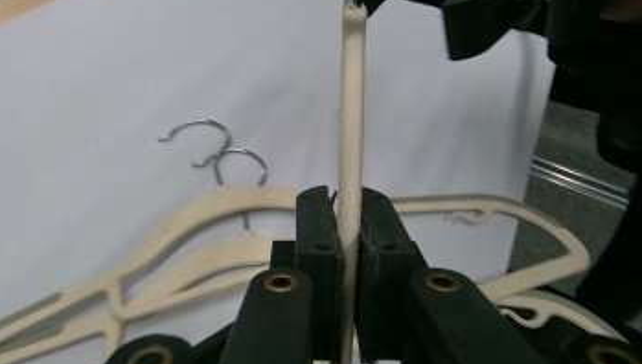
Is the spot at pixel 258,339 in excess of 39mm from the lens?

Yes

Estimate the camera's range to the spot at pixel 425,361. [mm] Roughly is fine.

Around 65mm

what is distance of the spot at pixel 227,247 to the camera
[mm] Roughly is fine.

Around 241mm

